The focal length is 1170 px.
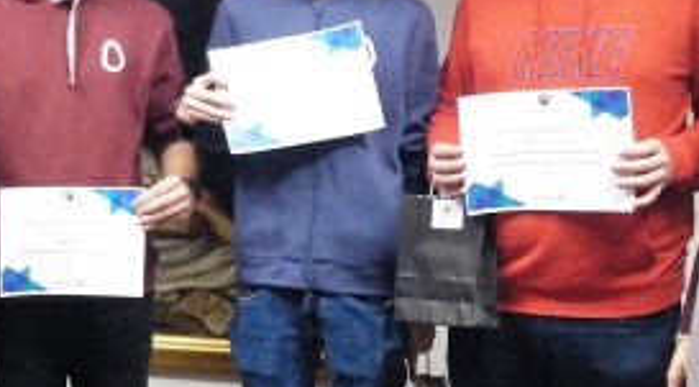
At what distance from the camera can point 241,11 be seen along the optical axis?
2.25 m

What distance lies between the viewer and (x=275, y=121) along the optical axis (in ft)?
7.00

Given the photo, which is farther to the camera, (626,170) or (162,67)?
(162,67)

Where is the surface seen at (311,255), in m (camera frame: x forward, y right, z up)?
(2.13, -0.07, -0.11)

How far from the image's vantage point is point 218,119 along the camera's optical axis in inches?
85.3

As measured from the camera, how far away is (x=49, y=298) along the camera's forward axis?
228 centimetres

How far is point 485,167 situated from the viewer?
2031mm

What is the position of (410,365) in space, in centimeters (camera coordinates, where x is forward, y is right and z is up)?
(238, 12, -34)

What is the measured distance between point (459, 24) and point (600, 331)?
63 cm

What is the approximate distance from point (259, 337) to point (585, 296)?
1.95 feet

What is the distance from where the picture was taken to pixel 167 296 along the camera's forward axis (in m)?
3.25

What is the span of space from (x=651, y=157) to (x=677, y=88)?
6.4 inches

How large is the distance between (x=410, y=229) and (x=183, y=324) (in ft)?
4.38

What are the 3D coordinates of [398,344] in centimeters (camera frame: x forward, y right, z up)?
(222, 9, -28)

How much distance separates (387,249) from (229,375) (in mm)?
1233

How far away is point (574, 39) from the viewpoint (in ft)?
6.64

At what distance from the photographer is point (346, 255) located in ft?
6.99

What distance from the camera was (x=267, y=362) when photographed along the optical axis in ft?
7.15

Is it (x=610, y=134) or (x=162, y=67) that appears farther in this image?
(x=162, y=67)

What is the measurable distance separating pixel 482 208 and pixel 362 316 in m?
0.31
